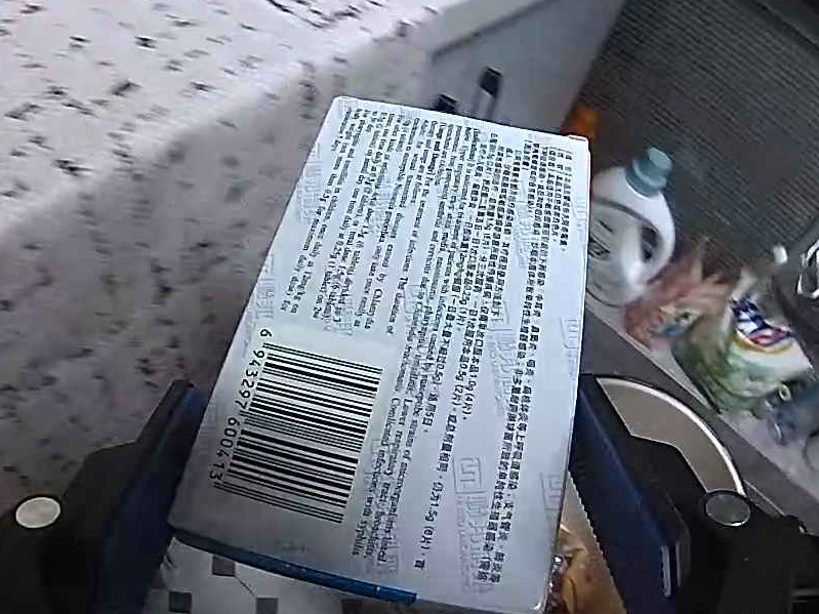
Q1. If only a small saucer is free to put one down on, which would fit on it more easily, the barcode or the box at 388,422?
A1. the barcode

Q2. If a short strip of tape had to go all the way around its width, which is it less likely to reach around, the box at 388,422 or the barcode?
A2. the box

